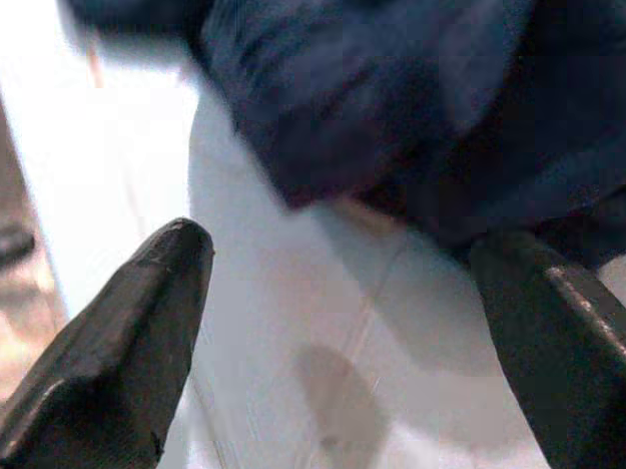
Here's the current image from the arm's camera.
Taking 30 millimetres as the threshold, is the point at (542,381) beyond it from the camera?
Yes.

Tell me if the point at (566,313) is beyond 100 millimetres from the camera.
No.

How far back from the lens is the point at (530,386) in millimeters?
77

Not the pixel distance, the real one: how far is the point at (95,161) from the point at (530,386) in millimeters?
170

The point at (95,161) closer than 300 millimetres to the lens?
Yes.

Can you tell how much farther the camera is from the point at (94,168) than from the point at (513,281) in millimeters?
85

